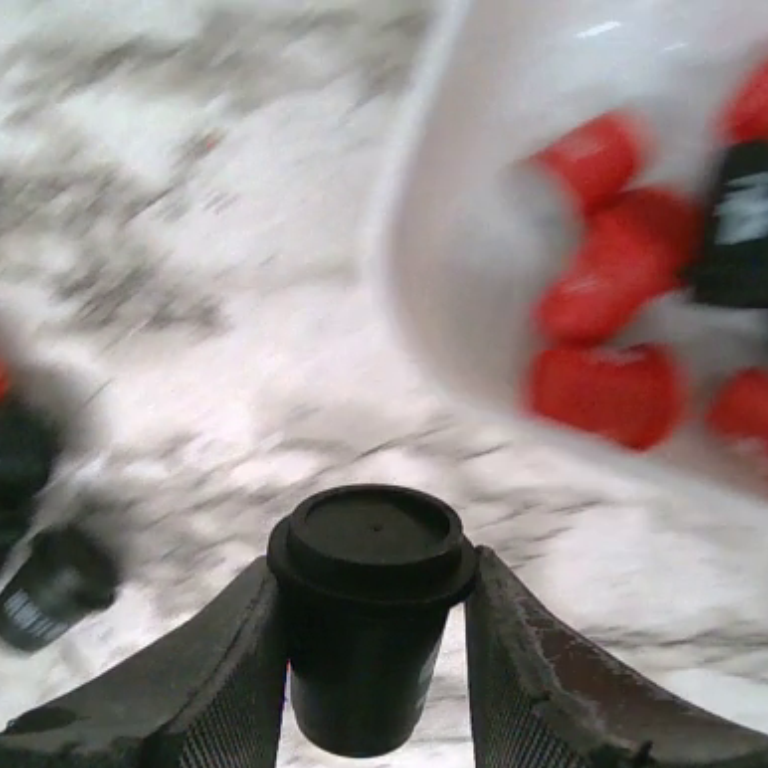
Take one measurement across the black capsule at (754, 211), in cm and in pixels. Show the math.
Physical size ≈ 4.5 cm
Endpoints: (738, 307), (766, 142)
Apparent size = √((766 − 738)² + (307 − 142)²) = 167 px
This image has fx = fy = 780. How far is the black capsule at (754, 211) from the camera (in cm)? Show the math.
Distance = focal length × physical size / apparent size = 780 × 4.5 / 167 = 21.0 cm
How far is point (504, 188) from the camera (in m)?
0.28
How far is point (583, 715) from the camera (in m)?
0.08
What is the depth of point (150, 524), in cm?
29.3
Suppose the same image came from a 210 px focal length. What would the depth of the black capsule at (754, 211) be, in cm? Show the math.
Distance = focal length × physical size / apparent size = 210 × 4.5 / 167 = 5.7 cm
